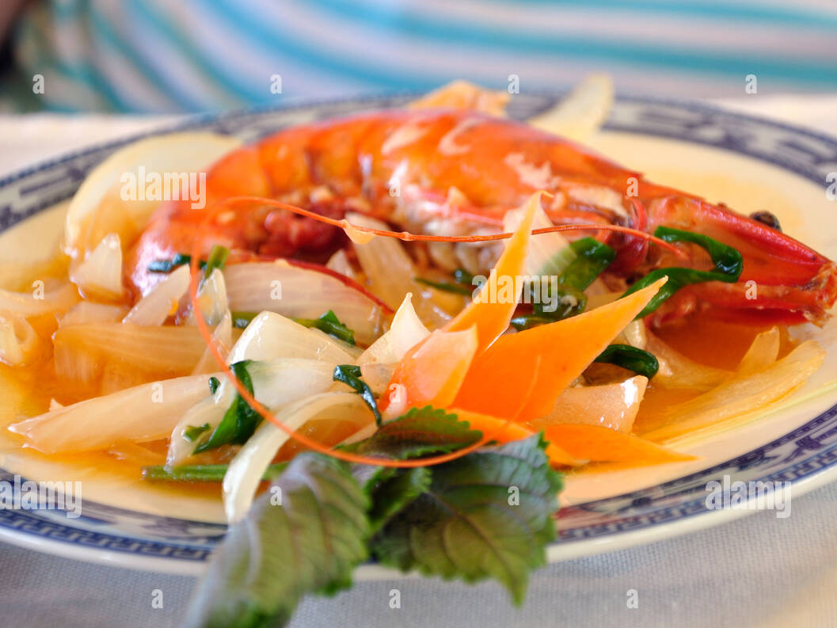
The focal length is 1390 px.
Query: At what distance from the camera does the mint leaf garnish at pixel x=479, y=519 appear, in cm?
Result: about 25.5 cm
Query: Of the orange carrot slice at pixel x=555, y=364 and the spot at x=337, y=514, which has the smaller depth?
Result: the spot at x=337, y=514
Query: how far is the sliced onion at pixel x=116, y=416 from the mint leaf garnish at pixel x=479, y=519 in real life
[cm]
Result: about 9.6 cm
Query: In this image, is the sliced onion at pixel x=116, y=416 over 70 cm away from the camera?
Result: no
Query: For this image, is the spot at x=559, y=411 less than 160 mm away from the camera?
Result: no
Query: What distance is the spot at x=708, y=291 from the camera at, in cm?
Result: about 33.1 cm
